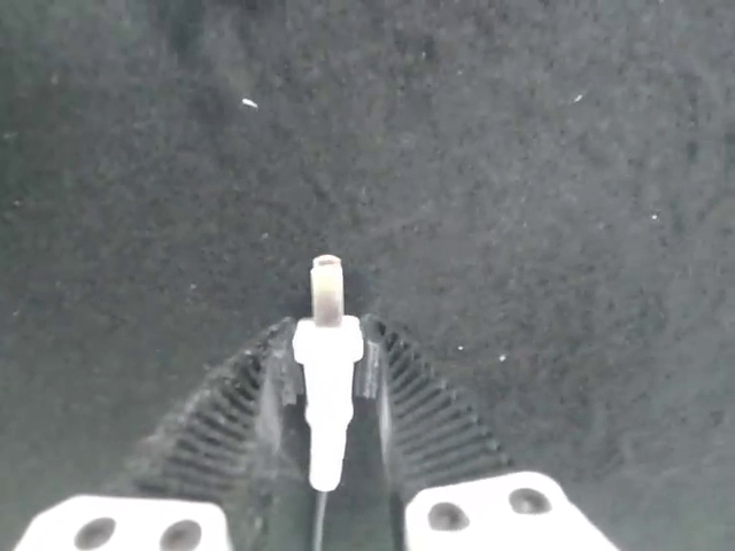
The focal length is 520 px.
(1) Depth check: is the white two-prong plug near (325, 378) in front of the point at (616, 449) from the camera's point of view? Reply YES or NO.
Solution: YES
(2) Can you tell how far the point at (474, 95) is from the camera? No need to be exact.
Solution: approx. 123mm
(3) What distance is the point at (252, 93) from the camera at? No need to be exact.
Solution: approx. 117mm
(4) Compute the depth of the point at (281, 262) in camera coordinates. No need to be exact.
Solution: approx. 124mm
(5) Distance, the white two-prong plug near (325, 378) to the point at (252, 93)? No need to be exact.
Solution: approx. 66mm
(6) i need the depth for the point at (720, 377)
No need to be exact.
Solution: approx. 145mm
(7) Tell me how far into the scene the point at (714, 324) sits, measured from the camera. No need to be exact.
Solution: approx. 142mm
